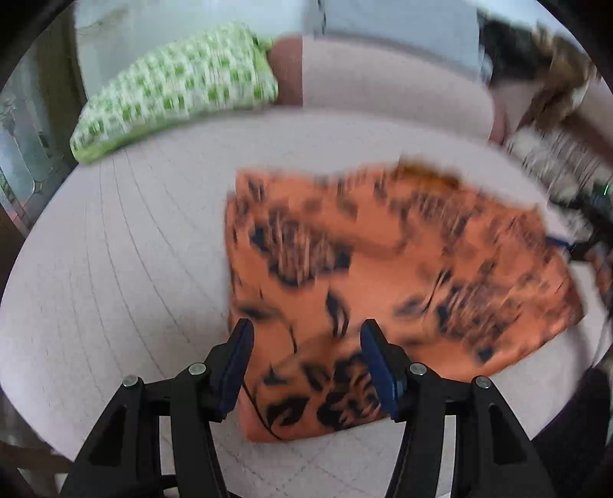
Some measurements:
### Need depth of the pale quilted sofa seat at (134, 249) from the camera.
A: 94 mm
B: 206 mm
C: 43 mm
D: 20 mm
B

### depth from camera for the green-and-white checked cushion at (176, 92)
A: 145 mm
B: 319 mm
B

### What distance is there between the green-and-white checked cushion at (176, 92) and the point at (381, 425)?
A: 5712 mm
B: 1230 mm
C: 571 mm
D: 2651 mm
C

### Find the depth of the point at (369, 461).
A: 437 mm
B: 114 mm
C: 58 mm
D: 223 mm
B

